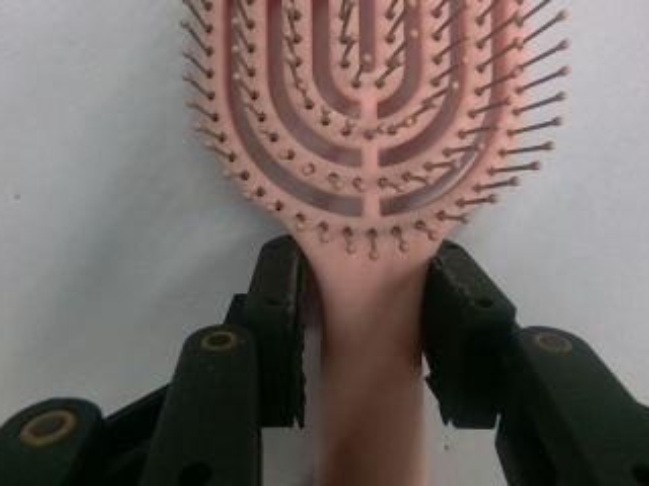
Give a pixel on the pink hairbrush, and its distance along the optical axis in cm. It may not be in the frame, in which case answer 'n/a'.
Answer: <368, 122>, 7.7 centimeters
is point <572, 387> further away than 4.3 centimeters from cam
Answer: yes
